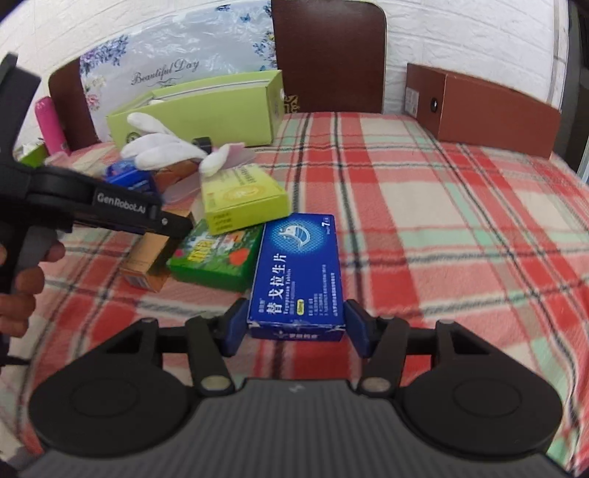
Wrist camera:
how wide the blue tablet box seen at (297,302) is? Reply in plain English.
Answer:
roughly 4.8cm
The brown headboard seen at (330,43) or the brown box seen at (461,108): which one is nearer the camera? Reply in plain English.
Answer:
The brown box.
